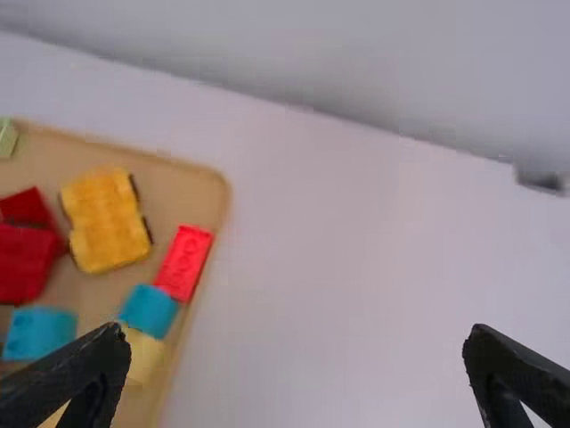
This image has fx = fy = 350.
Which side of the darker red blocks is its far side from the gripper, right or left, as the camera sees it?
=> left
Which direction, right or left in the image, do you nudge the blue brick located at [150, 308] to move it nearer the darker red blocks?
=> left
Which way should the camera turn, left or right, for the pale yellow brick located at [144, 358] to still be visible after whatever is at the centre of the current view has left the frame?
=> left
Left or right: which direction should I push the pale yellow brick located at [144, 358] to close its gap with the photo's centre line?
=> right
